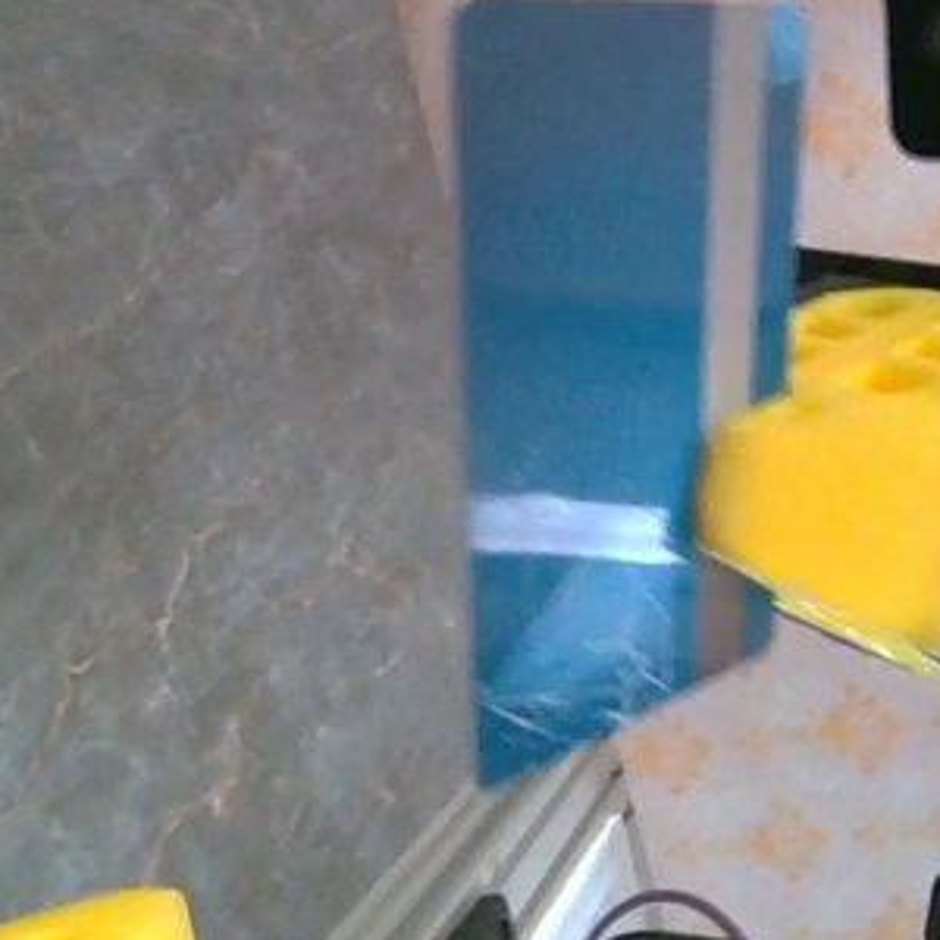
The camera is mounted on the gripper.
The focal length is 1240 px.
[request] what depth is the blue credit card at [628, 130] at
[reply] Approximately 0.133 m
